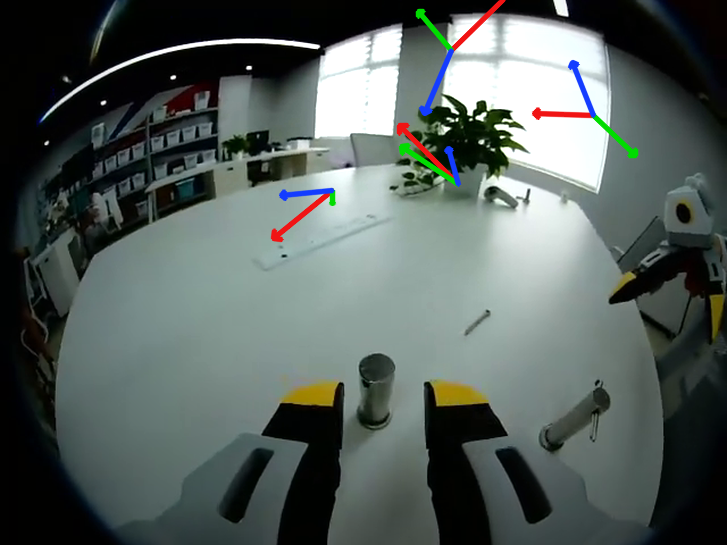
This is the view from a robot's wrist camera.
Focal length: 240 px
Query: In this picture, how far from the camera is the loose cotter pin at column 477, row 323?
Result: Approx. 0.245 metres
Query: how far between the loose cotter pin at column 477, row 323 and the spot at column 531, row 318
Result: Approx. 0.080 metres
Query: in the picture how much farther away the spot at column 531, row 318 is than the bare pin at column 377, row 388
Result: Approx. 0.132 metres
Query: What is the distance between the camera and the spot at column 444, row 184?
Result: Approx. 0.795 metres
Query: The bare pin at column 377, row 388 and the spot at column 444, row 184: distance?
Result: Approx. 0.814 metres
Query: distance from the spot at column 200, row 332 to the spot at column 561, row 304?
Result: Approx. 0.465 metres
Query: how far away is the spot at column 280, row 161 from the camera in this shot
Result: Approx. 2.968 metres
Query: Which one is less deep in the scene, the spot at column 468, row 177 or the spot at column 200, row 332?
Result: The spot at column 200, row 332
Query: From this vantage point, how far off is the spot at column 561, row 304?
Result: Approx. 0.278 metres
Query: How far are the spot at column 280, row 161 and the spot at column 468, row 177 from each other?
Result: Approx. 3.121 metres
